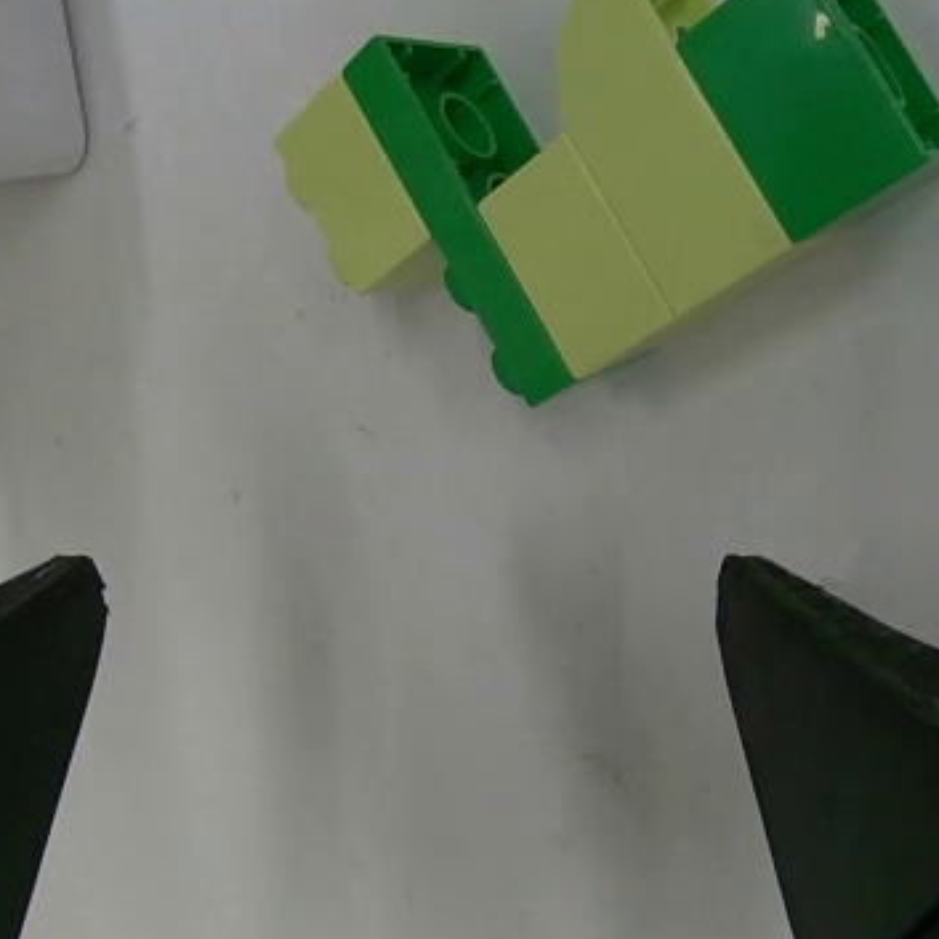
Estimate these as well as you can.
Prompt: Does the pale yellow-green lego at (573,259) have a width above 30 mm? (yes/no)
Response: No

Prompt: Which way sideways should the green brick at (802,67) move so that it sits halfway across the photo horizontally?
Response: Left

Prompt: In this wrist-camera shot, is the green brick at (802,67) to the right or the left of the pale yellow-green lego at (573,259)?
Response: Right

Prompt: Up or down in the image: which way must the green brick at (802,67) move to reach the pale yellow-green lego at (573,259)?
Response: Down

